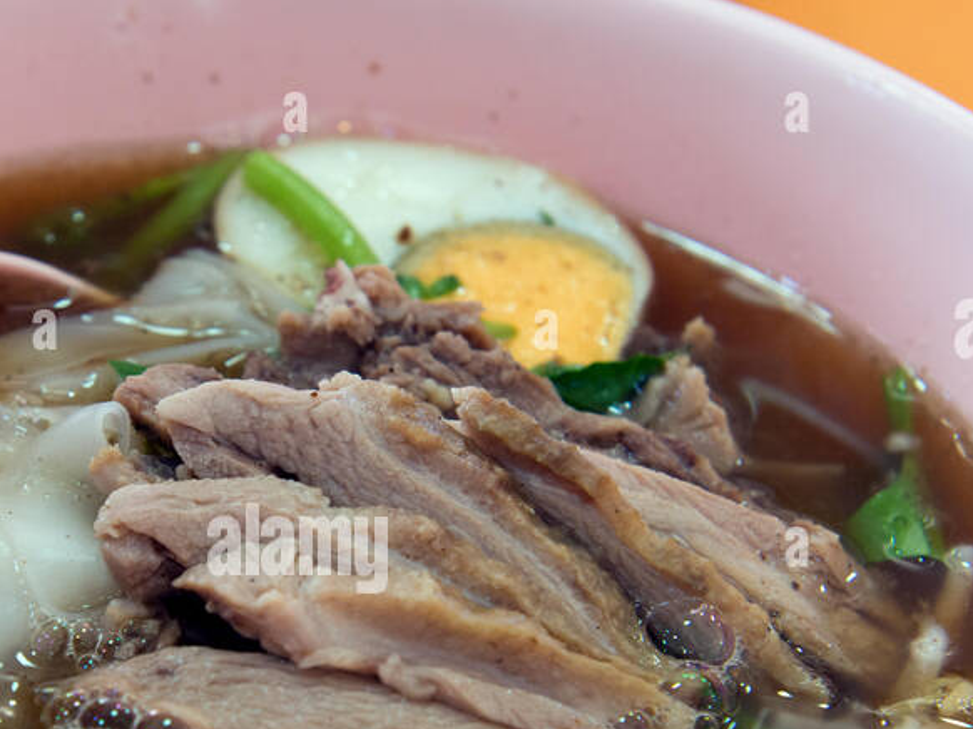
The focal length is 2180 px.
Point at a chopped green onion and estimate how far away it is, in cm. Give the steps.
Pixel: (903, 494)
Endpoints: (893, 557), (905, 367)
Size in pixels = sqrt((905 - 893)^2 + (557 - 367)^2) = 190 px
Actual size ≈ 1.9 cm
Distance from the camera = focal length * actual size / size in pixels = 2180 * 1.9 / 190 = 21.8 cm
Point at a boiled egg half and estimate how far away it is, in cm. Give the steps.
Pixel: (463, 238)
Endpoints: (233, 176), (651, 290)
Size in pixels = sqrt((651 - 233)^2 + (290 - 176)^2) = 433 px
Actual size ≈ 4.7 cm
Distance from the camera = focal length * actual size / size in pixels = 2180 * 4.7 / 433 = 23.7 cm
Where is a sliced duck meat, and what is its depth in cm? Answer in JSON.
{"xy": [387, 607], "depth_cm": 18.4}
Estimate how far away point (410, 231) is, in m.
0.235
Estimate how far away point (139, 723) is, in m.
0.182
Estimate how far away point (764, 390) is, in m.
0.226
